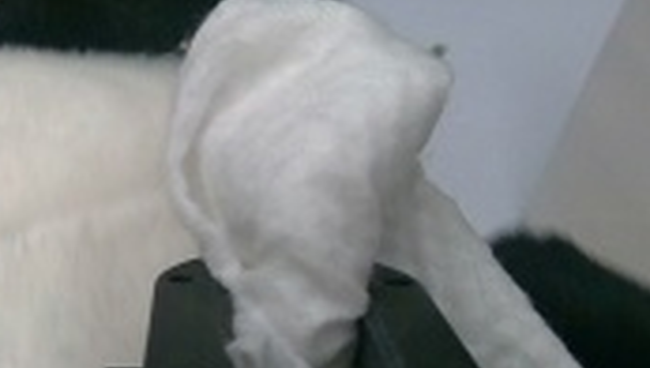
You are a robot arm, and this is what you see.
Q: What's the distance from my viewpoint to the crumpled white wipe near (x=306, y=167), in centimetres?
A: 9.3 centimetres or so.
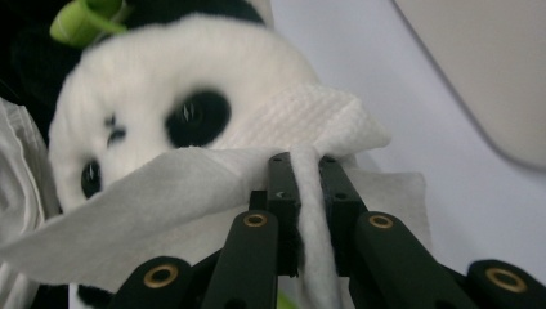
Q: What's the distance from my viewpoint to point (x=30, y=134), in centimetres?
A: 31.3 centimetres or so.
